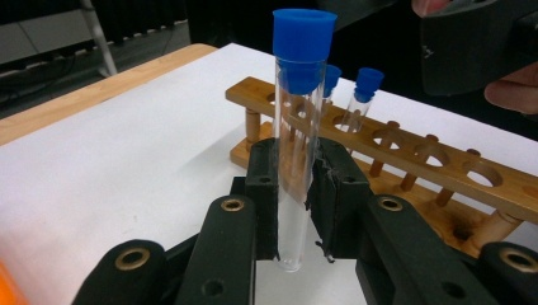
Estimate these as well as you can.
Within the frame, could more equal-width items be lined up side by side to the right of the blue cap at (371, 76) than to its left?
No

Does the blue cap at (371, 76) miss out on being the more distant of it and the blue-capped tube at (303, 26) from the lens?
No

